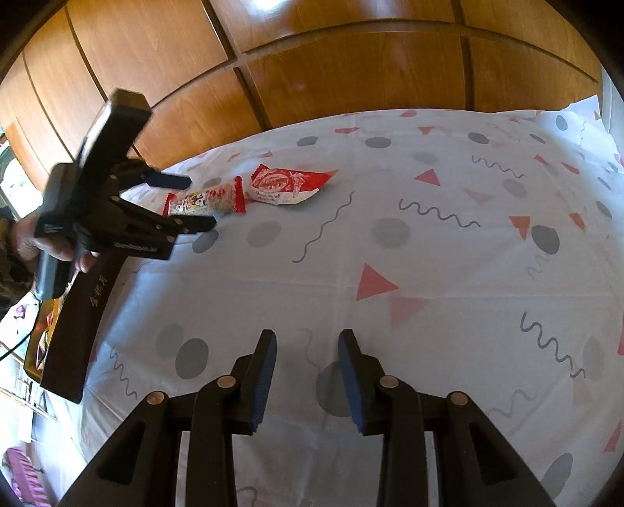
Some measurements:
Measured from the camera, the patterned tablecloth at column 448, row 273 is 13 centimetres away.
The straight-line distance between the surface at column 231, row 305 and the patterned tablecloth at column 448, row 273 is 15 centimetres.
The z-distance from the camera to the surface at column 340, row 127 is 30 centimetres.
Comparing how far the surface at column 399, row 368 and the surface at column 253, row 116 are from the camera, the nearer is the surface at column 399, row 368.
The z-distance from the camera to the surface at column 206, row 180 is 31 centimetres.
